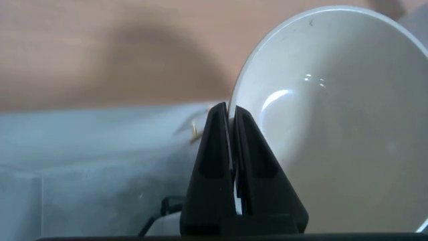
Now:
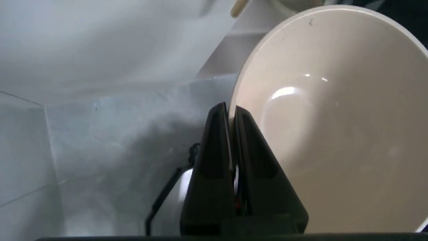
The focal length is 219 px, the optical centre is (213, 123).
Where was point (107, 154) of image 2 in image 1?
[89, 205]
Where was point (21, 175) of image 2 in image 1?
[19, 225]
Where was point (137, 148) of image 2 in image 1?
[116, 200]
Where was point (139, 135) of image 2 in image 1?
[119, 188]
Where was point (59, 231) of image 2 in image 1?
out of view
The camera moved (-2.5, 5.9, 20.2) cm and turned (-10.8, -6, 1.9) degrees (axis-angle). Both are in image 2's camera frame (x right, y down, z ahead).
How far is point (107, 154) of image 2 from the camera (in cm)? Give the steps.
Match in image 1: (89, 205)
Lens distortion: small
Without the rotation = (89, 205) rotated by (10.8, 6, -1.9) degrees = (125, 161)
Shift in x = 125 − 107 = 18 px
Pixels from centre = 125 − 213 = -88 px
Depth = (focal length × move right − pixels from centre × move ahead) ÷ shift = (219 × (-2.5) − (-88) × 20.2) ÷ 18 = (-547.5 − (-1777.6)) ÷ 18 = 1230.1 ÷ 18 = 68.3 cm
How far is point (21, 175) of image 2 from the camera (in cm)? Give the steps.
Match in image 1: (19, 225)
Lens distortion: small
Without the rotation = (19, 225) rotated by (10.8, 6, -1.9) degrees = (69, 178)
Shift in x = 69 − 21 = 48 px
Pixels from centre = 69 − 213 = -144 px
Depth = (focal length × move right − pixels from centre × move ahead) ÷ shift = (219 × (-2.5) − (-144) × 20.2) ÷ 48 = (-547.5 − (-2908.8)) ÷ 48 = 2361.3 ÷ 48 = 49.2 cm
